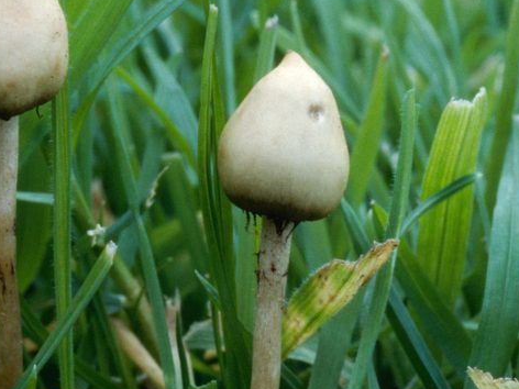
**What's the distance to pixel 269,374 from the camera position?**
14.6 centimeters.

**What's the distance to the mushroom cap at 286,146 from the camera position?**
13.5 centimeters.

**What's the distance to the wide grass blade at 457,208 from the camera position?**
17.7 centimeters.

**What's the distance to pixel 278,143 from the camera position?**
13.5 centimeters.

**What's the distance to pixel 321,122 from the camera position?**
13.6 centimeters.

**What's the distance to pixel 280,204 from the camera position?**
13.6 centimeters.

